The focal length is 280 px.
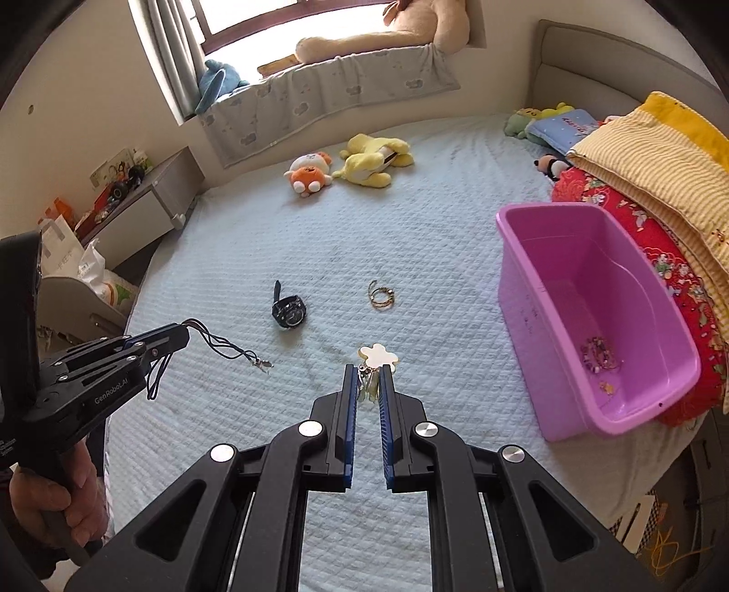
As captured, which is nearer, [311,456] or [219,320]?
[311,456]

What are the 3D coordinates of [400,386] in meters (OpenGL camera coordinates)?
(0.054, -0.120, -0.432)

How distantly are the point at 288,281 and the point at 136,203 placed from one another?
69.7 cm

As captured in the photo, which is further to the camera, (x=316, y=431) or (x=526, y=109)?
(x=526, y=109)

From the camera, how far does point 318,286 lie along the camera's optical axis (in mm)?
598

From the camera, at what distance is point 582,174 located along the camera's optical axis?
0.433 meters

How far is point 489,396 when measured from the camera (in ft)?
1.306

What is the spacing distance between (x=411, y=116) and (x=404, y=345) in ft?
3.756

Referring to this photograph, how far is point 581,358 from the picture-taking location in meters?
0.387

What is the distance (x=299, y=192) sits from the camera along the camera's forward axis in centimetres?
80.3

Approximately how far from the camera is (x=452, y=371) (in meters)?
0.436

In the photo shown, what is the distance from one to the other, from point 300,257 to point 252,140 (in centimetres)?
78.8

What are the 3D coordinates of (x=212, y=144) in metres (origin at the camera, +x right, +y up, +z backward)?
(-0.692, 0.748, -0.949)

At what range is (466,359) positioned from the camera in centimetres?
44.2

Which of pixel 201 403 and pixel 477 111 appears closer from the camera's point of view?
pixel 201 403

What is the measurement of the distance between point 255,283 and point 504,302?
1.801 feet

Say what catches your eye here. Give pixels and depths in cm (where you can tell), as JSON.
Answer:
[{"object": "pink tub", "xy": [538, 292], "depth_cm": 27.9}, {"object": "dark cord necklace", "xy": [219, 344]}, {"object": "pale flower pendant", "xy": [378, 355], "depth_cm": 13.5}]

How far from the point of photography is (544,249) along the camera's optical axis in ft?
1.401
